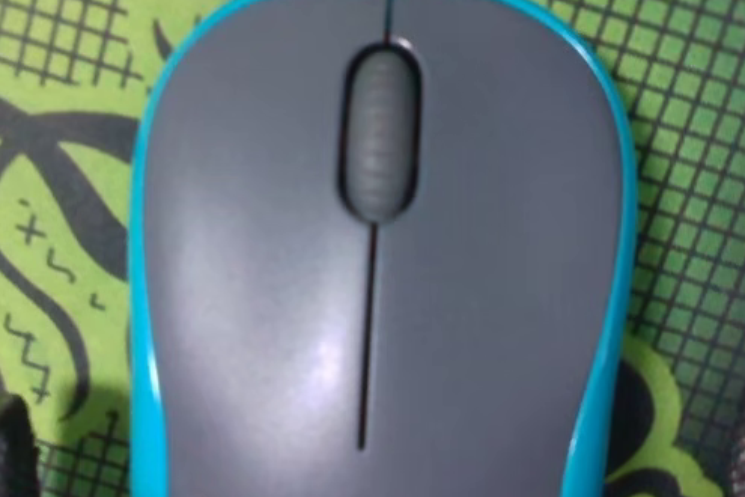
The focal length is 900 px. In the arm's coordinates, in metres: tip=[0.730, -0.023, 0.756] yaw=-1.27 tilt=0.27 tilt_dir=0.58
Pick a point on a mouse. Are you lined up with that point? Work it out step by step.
Mouse: pixel (377, 295)
Where the gripper would land: (378, 459)
Error right in the picture ≈ 0.001 m
Error up in the picture ≈ 0.026 m
Picture right, in the arm's axes = (cos(yaw), sin(yaw)) = (cos(-1.27), sin(-1.27)) = (0.296, -0.955)
Picture up, in the arm's axes = (-sin(yaw), cos(yaw)) = (0.955, 0.296)
Move = error right · picture right + error up · picture up = 0.001 · (0.296, -0.955) + 0.026 · (0.955, 0.296) = (0.025, 0.007) m
Target = tip + move = (0.730, -0.023) + (0.025, 0.007) = (0.755, -0.016) m
Length of the move = √(0.025² + 0.007²) = 0.026 m
Lined up (within 0.02 m)? 0.026 ≥ 0.02, so no
